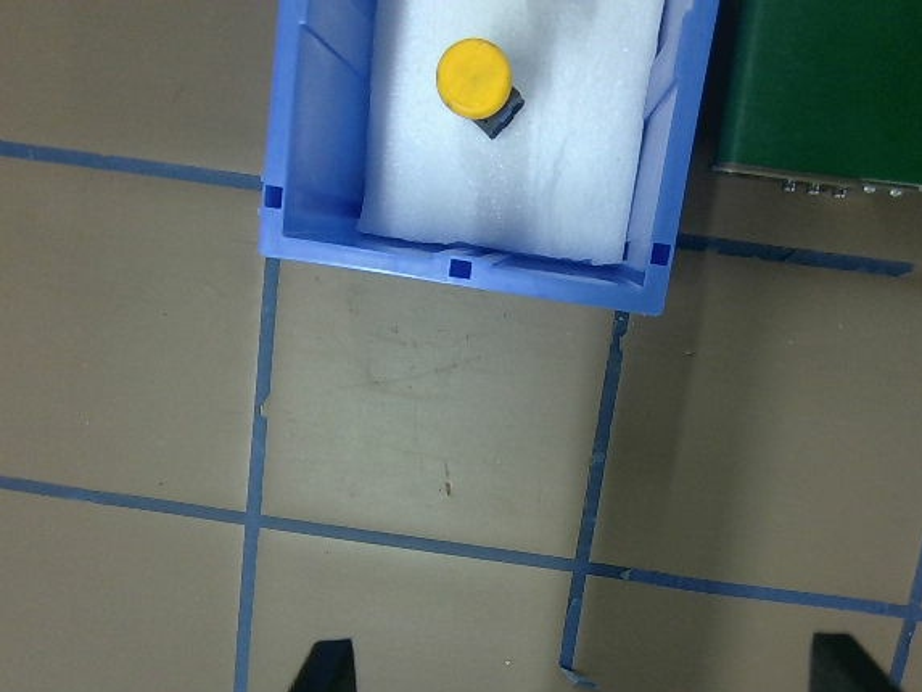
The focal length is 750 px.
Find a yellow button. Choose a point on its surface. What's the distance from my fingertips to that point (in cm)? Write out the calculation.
Where the fingertips would meet: at (577, 656), depth ≈ 16.0 cm
Yellow button: at (473, 71), depth ≈ 37.7 cm
Forward = object depth − fingertip depth = 37.7 − 16.0 = 21.7 cm
Right of the fingertips ≈ -3.5 cm
Down from the fingertips ≈ -21.8 cm
Straight-line distance = √(forward² + right² + down²) = √(21.7² + (-3.5)² + (-21.8)²) = 31.0 cm
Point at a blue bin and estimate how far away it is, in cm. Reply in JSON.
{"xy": [324, 47], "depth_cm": 38.1}
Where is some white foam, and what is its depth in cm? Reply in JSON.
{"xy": [544, 189], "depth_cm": 46.0}
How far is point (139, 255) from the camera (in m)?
0.51
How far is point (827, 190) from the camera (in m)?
0.48
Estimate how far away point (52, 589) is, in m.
0.56
